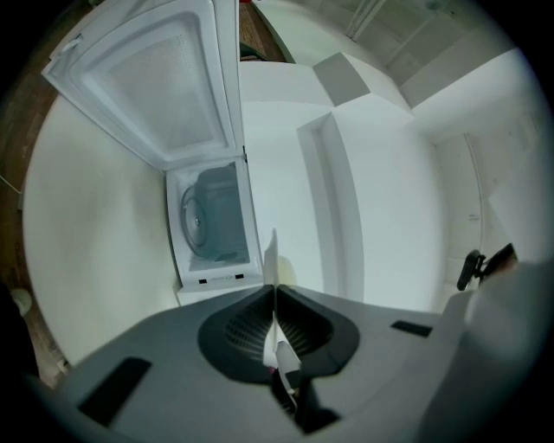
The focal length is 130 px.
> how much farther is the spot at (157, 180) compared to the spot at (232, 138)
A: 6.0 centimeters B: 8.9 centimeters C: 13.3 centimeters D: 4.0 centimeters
D: 4.0 centimeters
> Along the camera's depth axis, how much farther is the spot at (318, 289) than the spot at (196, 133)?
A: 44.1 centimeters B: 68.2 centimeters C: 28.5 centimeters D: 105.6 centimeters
A: 44.1 centimeters
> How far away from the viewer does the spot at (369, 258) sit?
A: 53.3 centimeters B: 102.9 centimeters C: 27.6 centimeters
A: 53.3 centimeters
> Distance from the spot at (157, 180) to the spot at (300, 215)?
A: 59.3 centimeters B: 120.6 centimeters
A: 59.3 centimeters
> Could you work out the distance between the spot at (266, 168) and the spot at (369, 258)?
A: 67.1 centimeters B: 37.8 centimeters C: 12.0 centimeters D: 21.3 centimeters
A: 67.1 centimeters
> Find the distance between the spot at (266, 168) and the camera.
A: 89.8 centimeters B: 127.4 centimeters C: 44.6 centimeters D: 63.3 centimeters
D: 63.3 centimeters
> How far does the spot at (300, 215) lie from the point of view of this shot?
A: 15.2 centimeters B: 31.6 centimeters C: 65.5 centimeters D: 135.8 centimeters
C: 65.5 centimeters
